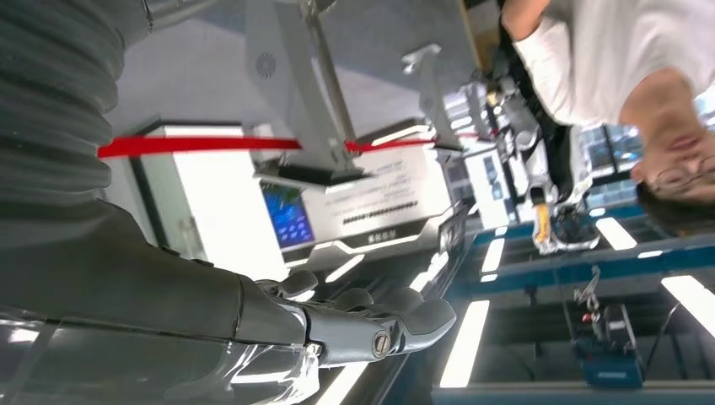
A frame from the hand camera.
I'd like to know which is nearer the camera: the point at [277, 35] or the point at [494, 80].
The point at [277, 35]
Can you tell how far the point at [252, 47] is from the camera? No need to be exact.
About 1.4 m
Estimate how far from the lens the point at [273, 89] is. No need to be exact.
About 1.4 m
depth check: the point at [286, 61] vs the point at [512, 96], which is farther
The point at [512, 96]
depth of the point at [448, 136]
No need to be exact.
About 3.4 m
